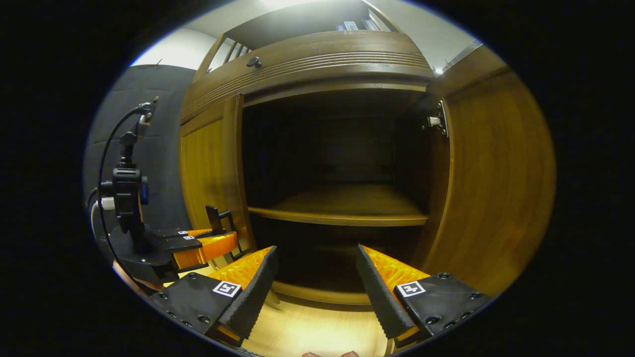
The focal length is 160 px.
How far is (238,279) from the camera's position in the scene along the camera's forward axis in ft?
0.25

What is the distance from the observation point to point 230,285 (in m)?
0.06

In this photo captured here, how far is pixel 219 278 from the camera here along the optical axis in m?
0.07

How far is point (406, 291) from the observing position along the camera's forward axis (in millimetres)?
54

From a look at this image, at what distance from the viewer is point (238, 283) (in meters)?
0.07

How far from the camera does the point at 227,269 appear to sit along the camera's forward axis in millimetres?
86

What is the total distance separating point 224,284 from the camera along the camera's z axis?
6.1 centimetres

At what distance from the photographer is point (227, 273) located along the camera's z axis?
0.08 meters
